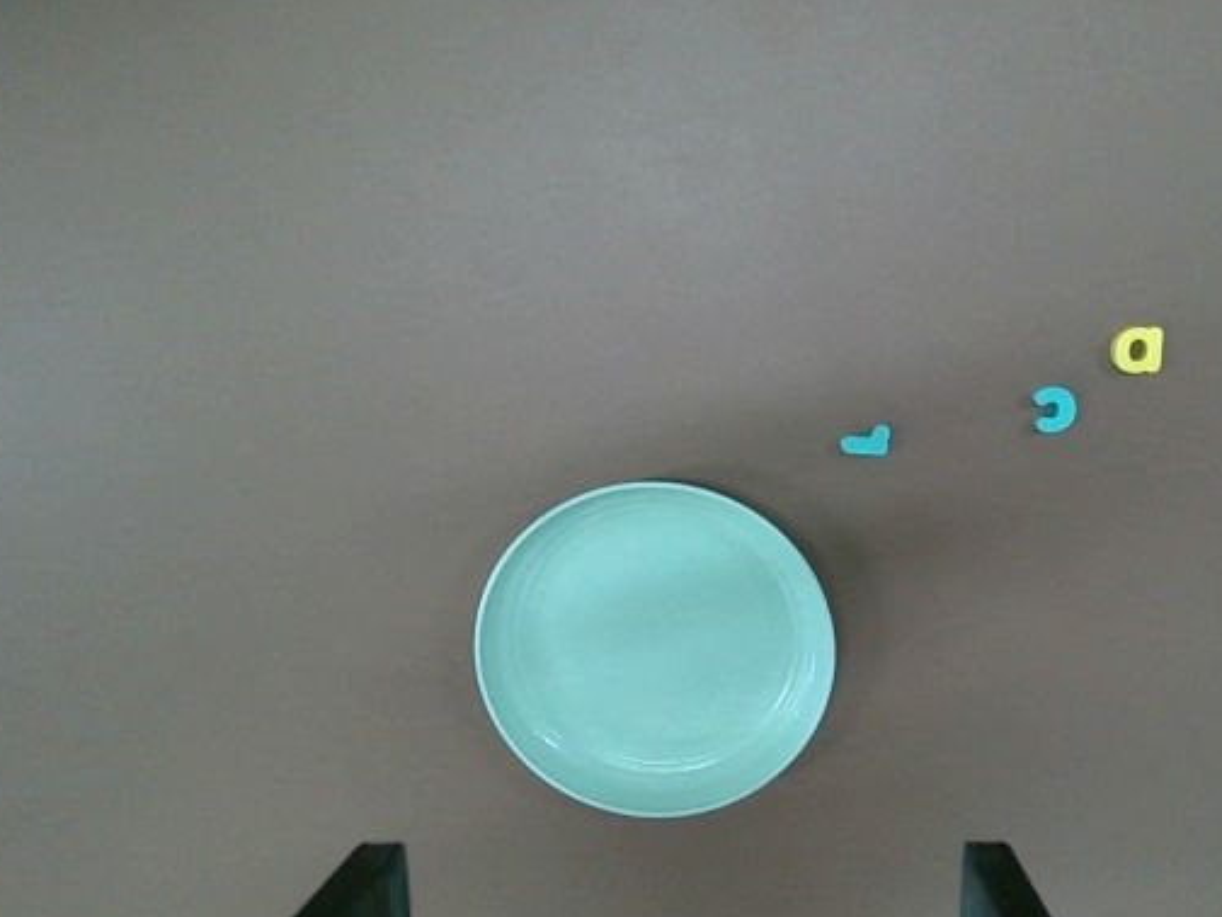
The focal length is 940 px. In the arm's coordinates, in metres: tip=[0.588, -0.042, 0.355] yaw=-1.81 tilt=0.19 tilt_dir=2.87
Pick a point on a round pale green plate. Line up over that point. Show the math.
Round pale green plate: at (655, 641)
Spot straight below the gripper: (730, 441)
Error right in the image ≈ -0.045 m
Error up in the image ≈ -0.114 m
Image right, in the arm's axes = (cos(yaw), sin(yaw)) = (cos(-1.81), sin(-1.81)) = (-0.237, -0.972)
Image up, in the arm's axes = (-sin(yaw), cos(yaw)) = (0.972, -0.237)
Move = error right × image right + error up × image up = -0.045 × (-0.237, -0.972) + (-0.114) × (0.972, -0.237) = (-0.100, 0.071) m
Goal = tip + move = (0.588, -0.042) + (-0.100, 0.071) = (0.488, 0.029) m
Distance to move = √((-0.100)² + 0.071²) = 0.123 m
Already lined up (within 0.02 m)? 0.123 ≥ 0.02, so no
